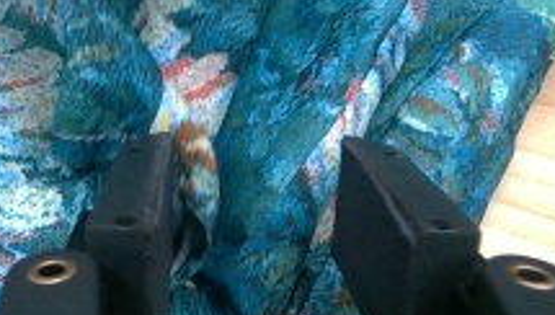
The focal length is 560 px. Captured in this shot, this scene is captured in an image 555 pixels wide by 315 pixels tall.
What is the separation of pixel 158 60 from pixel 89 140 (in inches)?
1.21

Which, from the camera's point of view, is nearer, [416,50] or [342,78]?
[342,78]

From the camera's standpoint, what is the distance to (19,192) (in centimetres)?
10.0

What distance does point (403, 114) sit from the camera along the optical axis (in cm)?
14.1

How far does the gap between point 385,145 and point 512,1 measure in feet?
0.29

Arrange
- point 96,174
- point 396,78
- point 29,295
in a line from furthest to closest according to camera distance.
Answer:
point 396,78
point 96,174
point 29,295

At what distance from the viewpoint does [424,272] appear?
0.07 metres

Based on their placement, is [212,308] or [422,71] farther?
[422,71]

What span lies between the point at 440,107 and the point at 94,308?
0.10 m

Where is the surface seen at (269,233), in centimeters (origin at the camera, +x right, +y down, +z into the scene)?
(-0.2, 1.5, 11.2)

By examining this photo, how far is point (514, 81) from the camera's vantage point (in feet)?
0.48

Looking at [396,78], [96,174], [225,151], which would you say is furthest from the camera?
[396,78]

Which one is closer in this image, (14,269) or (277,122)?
(14,269)

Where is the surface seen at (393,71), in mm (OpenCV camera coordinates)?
(27, -21, 140)

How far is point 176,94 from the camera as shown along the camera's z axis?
0.421 ft

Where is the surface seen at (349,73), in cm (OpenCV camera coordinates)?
(1.6, -1.9, 13.2)

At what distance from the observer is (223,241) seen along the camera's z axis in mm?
110

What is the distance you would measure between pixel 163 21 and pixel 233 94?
0.03 m

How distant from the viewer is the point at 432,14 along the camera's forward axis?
16.7cm

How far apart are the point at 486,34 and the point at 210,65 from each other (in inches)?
2.87

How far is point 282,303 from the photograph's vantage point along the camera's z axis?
11.3 cm

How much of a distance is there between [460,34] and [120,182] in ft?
0.37

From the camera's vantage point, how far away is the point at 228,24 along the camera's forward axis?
0.14 m
